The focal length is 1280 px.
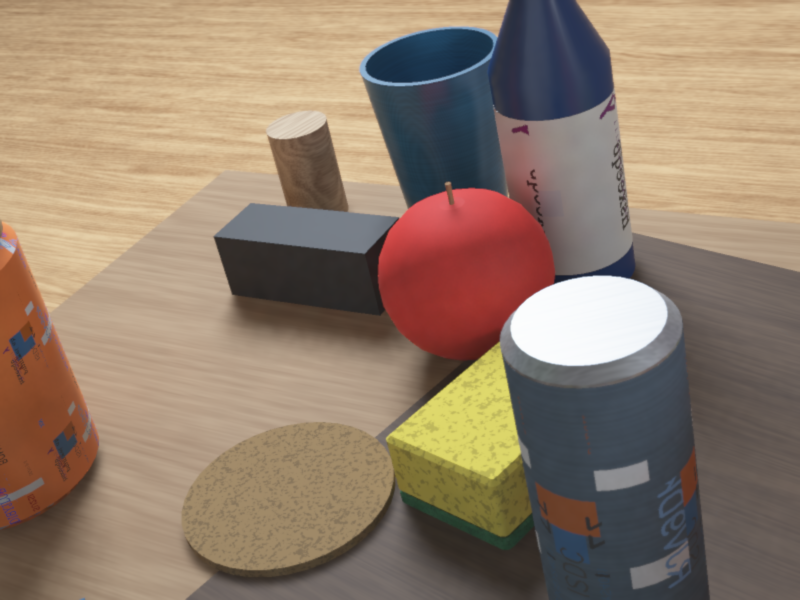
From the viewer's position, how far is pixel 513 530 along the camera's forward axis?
1.609 ft

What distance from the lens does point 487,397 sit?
0.52 m

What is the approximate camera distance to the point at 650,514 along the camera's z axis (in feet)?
1.25

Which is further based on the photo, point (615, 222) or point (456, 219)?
point (615, 222)

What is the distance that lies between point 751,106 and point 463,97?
170.8 cm

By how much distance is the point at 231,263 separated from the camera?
2.238 ft

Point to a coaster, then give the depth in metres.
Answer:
(288,499), 0.535 metres

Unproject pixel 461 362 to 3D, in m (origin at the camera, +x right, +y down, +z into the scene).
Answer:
(0.029, 0.029, 0.601)

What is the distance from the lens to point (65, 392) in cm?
56.3

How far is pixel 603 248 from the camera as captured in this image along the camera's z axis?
61.1 centimetres

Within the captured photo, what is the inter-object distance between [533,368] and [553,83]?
0.23m

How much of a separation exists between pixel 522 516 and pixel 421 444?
0.05 metres

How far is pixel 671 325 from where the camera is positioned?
0.36 meters

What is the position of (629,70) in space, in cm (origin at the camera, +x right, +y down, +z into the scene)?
(43.7, -43.7, 244.5)

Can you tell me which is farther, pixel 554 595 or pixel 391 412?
pixel 391 412

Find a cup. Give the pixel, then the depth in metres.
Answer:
(437, 111), 0.630 metres

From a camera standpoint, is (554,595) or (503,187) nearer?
(554,595)

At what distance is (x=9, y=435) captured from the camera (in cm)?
53.9

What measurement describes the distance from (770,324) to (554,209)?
11.1 centimetres
